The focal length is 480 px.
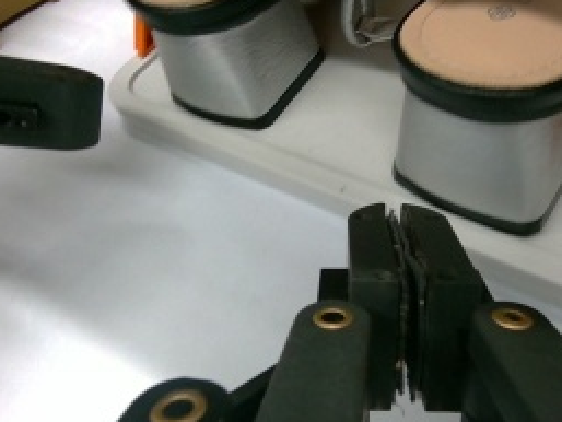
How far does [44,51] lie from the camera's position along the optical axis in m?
0.281

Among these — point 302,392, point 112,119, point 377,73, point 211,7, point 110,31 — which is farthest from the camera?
point 110,31

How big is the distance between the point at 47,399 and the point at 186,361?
0.148ft

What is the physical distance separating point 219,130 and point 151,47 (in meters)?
0.071

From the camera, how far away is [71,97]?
0.514 ft

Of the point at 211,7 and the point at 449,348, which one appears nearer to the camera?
the point at 449,348

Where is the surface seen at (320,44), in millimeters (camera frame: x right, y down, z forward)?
(18, -73, 209)

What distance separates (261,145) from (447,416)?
0.365ft

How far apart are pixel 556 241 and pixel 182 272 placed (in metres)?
0.121

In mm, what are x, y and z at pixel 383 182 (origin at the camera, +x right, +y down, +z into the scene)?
(35, -10, 157)

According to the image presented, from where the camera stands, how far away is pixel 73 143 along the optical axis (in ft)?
0.541

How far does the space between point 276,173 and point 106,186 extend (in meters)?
0.077

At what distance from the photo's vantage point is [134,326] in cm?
16.3

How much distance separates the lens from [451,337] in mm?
65

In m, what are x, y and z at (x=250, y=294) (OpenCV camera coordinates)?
(-0.009, 0.027, 0.158)

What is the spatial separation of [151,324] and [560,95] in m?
0.137

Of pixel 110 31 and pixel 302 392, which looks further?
pixel 110 31

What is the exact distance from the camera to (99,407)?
15.1 cm

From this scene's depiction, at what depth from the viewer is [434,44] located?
4.47 inches

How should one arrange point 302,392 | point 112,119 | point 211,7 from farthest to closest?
point 112,119 → point 211,7 → point 302,392

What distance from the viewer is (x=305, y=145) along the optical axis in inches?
6.96

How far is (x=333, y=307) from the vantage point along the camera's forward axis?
64 mm

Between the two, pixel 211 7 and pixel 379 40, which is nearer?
pixel 211 7
